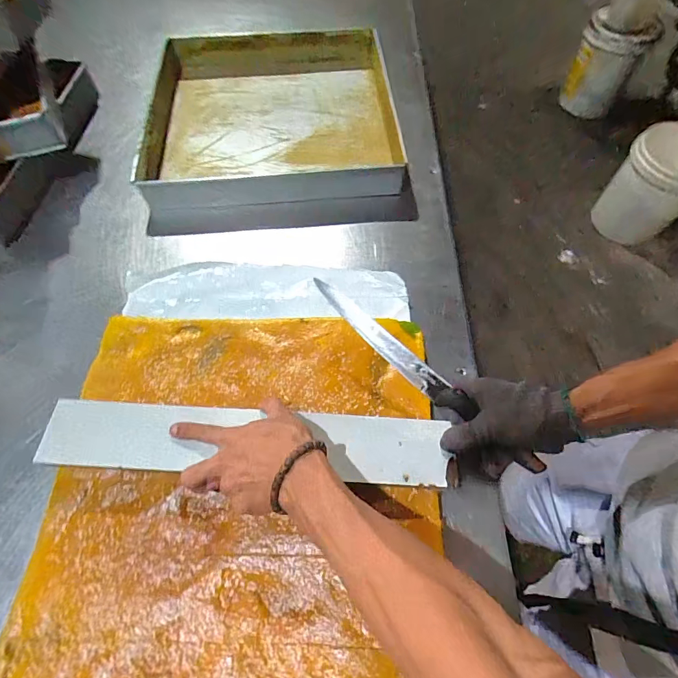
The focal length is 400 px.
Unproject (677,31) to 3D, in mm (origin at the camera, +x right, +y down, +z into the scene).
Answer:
(1613, -1465, 1897)

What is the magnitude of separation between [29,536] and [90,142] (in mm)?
673

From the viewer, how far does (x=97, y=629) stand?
1.248 ft

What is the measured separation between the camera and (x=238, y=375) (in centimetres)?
50.9

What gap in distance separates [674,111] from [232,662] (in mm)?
2744

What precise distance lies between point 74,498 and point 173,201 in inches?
18.43

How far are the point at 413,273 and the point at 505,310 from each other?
1332 millimetres

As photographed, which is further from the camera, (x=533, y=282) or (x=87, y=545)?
(x=533, y=282)

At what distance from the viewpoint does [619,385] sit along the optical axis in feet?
1.276

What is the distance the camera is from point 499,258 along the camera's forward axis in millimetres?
1771

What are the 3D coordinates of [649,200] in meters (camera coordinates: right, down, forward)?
(1.319, -0.587, 1.690)

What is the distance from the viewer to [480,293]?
179.7 cm

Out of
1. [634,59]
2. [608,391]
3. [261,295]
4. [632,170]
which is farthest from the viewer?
[634,59]

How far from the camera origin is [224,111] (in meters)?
0.807

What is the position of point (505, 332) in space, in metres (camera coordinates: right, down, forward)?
(0.756, -0.028, 1.811)

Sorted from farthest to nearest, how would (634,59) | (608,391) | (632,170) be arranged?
(634,59) > (632,170) > (608,391)

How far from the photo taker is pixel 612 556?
17.14 inches

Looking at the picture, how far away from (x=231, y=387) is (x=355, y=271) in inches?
10.09

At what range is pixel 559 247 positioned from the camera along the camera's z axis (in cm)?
174.6

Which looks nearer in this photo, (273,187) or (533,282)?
(273,187)

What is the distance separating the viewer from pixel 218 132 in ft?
2.544

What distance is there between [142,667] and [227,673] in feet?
0.259

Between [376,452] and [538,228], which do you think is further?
[538,228]
